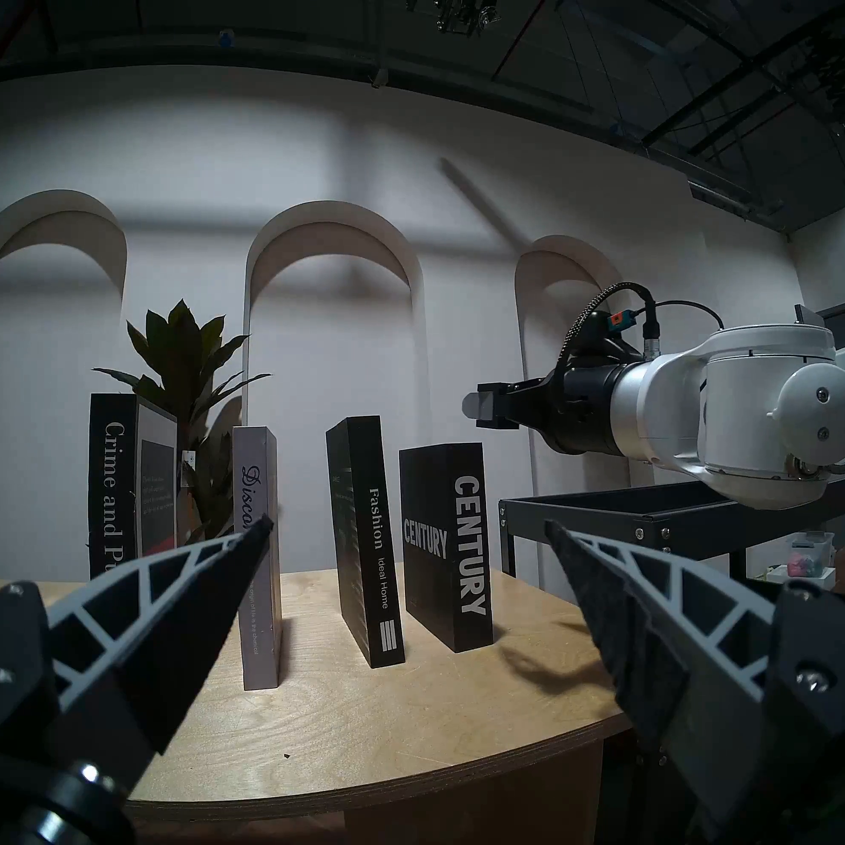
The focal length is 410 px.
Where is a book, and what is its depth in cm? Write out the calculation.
Location: (253, 441)
Edges: (253, 426), (261, 688)
Size in pixels = √((261 − 253)² + (688 − 426)²) = 262 px
Real size ≈ 23.9 cm
Distance = focal length × real size ÷ size in pixels = 410 × 23.9 ÷ 262 = 37.4 cm
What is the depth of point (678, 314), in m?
2.408
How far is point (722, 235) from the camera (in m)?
3.071
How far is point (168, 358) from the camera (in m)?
1.271
